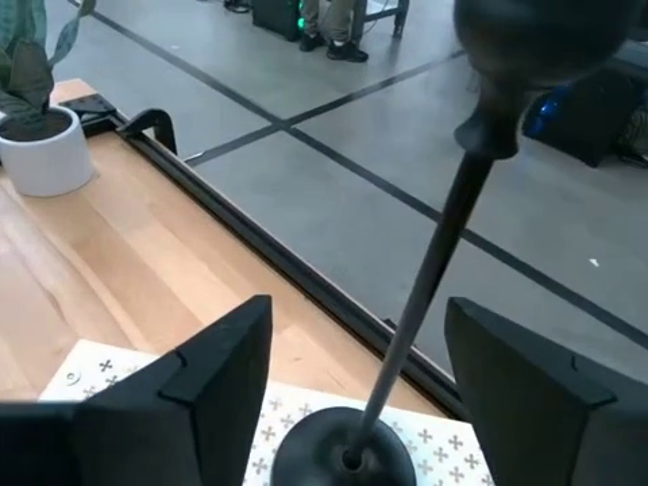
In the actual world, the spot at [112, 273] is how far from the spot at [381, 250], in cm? 135
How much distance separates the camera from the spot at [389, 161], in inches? 86
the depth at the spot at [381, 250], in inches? 68
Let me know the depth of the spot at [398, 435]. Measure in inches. 9
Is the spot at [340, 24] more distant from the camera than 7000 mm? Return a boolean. false
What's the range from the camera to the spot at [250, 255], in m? 0.49
